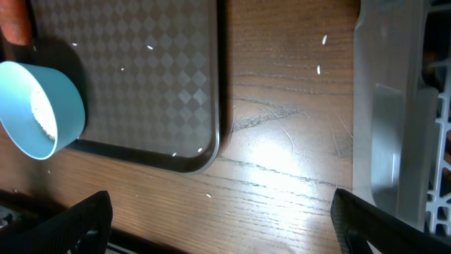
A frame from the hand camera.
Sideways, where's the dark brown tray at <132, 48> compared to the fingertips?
3.8 inches left
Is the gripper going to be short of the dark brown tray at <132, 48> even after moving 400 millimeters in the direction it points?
no
